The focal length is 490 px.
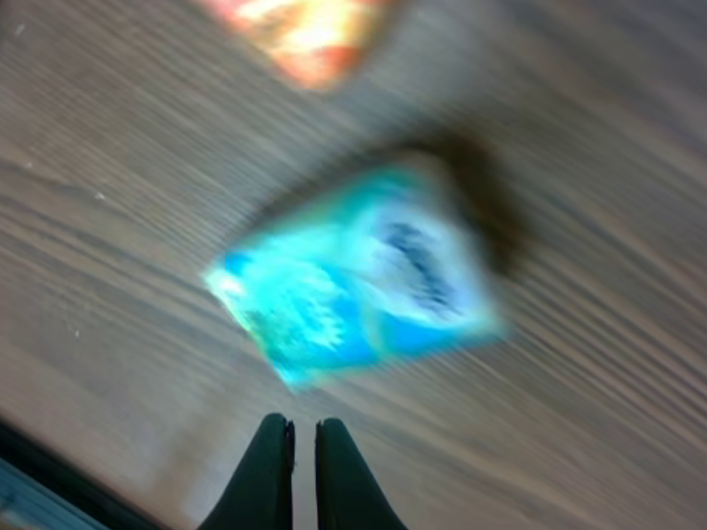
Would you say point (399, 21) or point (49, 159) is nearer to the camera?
point (399, 21)

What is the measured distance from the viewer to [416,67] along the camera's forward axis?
12.9 cm

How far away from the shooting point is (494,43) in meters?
0.121

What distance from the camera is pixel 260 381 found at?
0.207 meters

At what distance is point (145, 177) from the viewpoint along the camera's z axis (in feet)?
0.561

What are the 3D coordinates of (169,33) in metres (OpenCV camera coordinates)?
(-0.055, -0.069, 0.142)

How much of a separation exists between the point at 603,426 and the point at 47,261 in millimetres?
230

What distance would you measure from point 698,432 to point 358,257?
0.124 metres

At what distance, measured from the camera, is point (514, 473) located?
7.56 inches

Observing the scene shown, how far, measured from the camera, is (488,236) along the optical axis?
147 mm

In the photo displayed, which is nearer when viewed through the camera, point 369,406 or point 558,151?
point 558,151

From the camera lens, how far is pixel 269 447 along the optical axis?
0.076 m

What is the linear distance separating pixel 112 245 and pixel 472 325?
0.475 ft

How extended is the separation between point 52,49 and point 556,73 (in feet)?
0.511

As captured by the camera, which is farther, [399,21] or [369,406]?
[369,406]

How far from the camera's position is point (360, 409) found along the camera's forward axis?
0.199 metres

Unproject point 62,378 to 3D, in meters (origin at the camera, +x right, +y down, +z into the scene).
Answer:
(-0.157, 0.061, 0.252)

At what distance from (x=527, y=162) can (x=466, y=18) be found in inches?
1.57

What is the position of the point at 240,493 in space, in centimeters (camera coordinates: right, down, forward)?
(-1.5, 3.0, 6.3)

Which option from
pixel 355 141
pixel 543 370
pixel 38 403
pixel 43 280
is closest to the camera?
pixel 355 141

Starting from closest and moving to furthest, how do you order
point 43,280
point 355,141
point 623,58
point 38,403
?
point 623,58 → point 355,141 → point 43,280 → point 38,403

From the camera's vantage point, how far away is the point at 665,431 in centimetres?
16.4

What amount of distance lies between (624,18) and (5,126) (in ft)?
0.672
